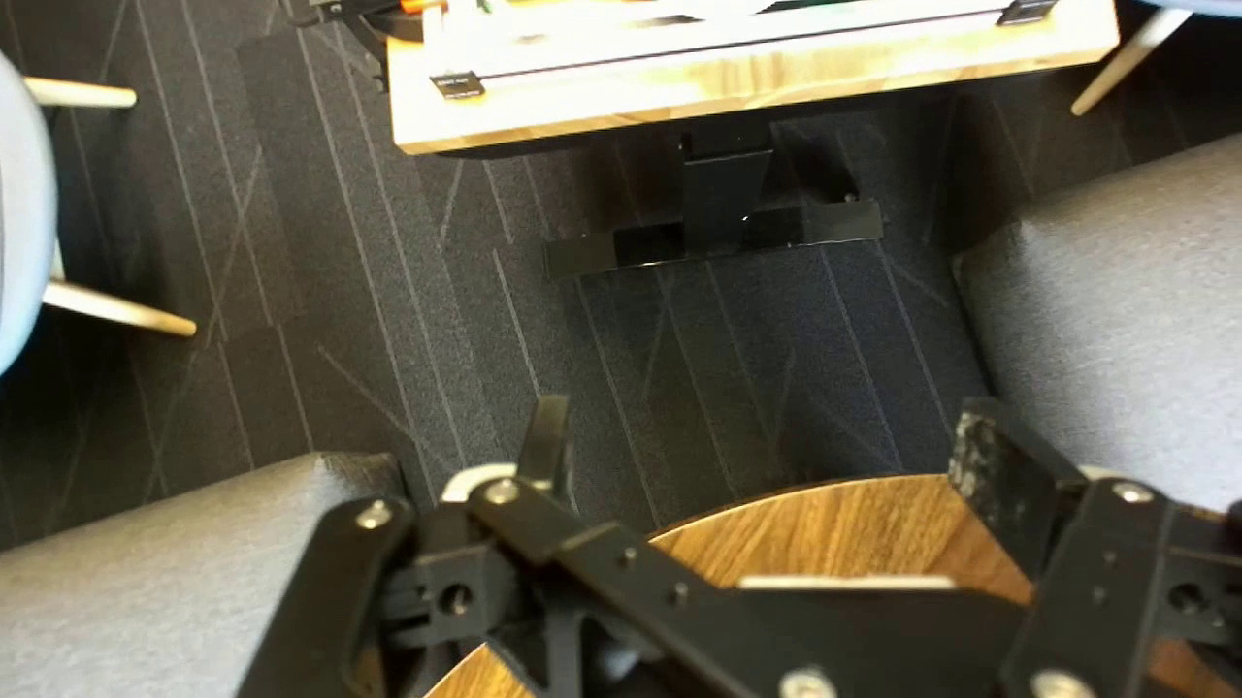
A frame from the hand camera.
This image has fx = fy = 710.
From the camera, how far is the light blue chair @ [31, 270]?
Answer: 107 centimetres.
